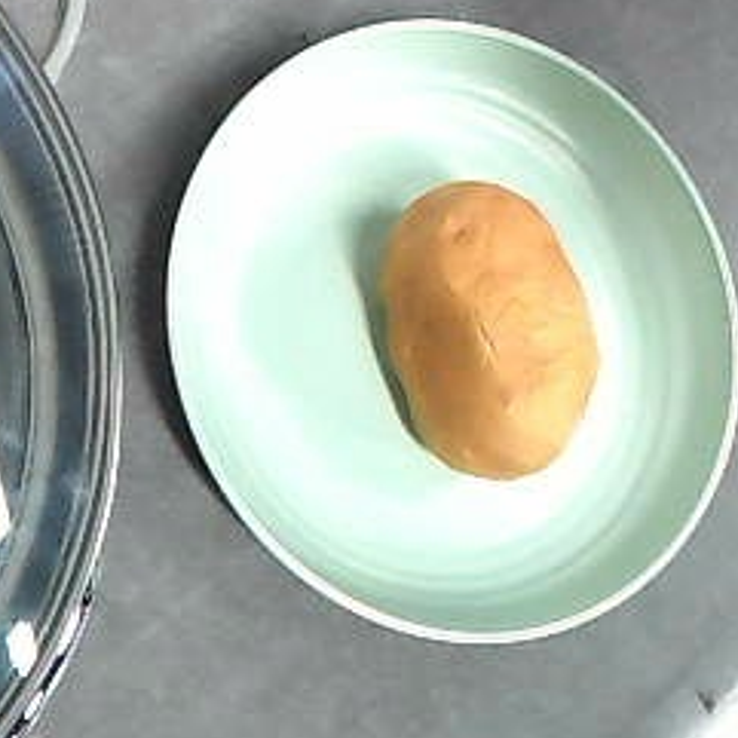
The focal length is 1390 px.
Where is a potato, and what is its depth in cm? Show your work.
Position in the image: (494, 347)
Edges: (445, 185), (532, 472)
Size in the image = sqrt((532 - 445)**2 + (472 - 185)**2) = 300 px
Physical size ~ 9.5 cm
Depth = focal length * physical size / size in the image = 1390 * 9.5 / 300 = 44.0 cm
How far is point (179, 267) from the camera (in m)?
0.428
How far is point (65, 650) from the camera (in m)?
0.286
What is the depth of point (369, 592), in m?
0.436
